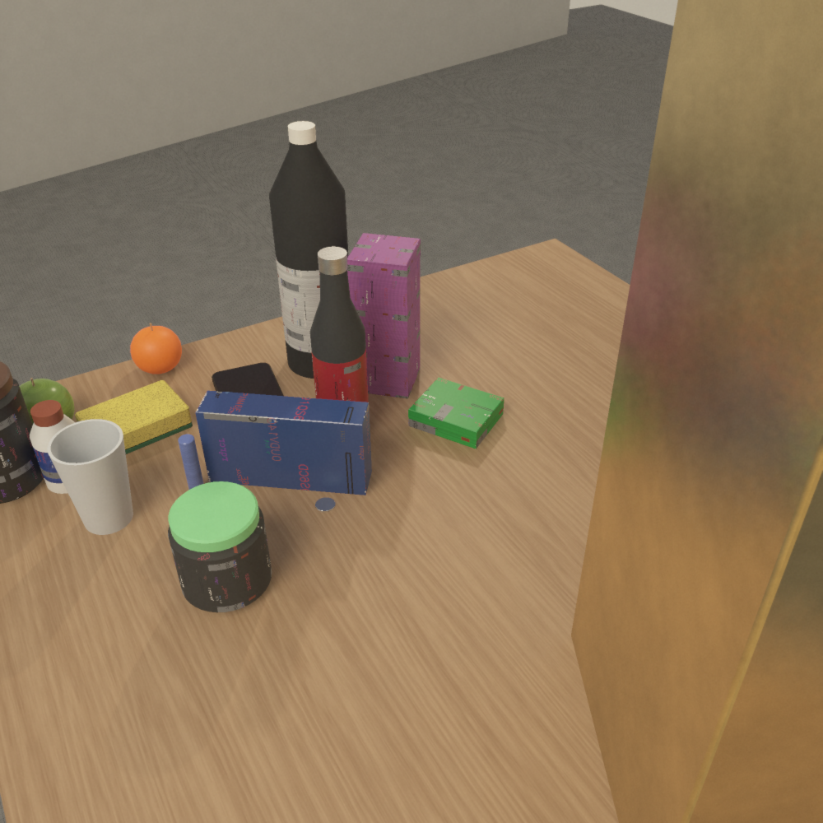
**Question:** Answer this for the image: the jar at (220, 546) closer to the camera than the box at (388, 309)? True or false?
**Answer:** True.

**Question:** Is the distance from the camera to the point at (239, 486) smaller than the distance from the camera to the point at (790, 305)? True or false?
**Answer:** False.

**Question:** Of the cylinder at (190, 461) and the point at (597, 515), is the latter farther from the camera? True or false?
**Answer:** False.

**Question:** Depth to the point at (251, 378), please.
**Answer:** 108.9 cm.

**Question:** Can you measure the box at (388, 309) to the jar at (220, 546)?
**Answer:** 36.8 cm.

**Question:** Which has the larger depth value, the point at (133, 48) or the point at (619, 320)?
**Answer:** The point at (133, 48).

